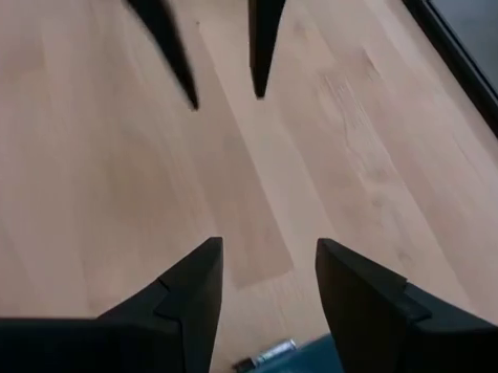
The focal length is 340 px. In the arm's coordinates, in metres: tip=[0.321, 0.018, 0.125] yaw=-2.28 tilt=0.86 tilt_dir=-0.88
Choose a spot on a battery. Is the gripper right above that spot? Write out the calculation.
Battery: pixel (264, 357)
Where the gripper would land: (217, 310)
Offset right in the image ~ 0.032 m
Offset up in the image ~ -0.028 m
Image right, in the arm's axes = (cos(yaw), sin(yaw)) = (cos(-2.28), sin(-2.28)) = (-0.651, -0.759)
Image up, in the arm's axes = (-sin(yaw), cos(yaw)) = (0.759, -0.651)
Move = offset right * image right + offset up * image up = 0.032 * (-0.651, -0.759) + (-0.028) * (0.759, -0.651) = (-0.042, -0.006) m
Target = tip + move = (0.321, 0.018) + (-0.042, -0.006) = (0.279, 0.012) m
Length of the move = sqrt((-0.042)**2 + (-0.006)**2) = 0.042 m
Lined up (within 0.02 m)? 0.042 >= 0.02, so no
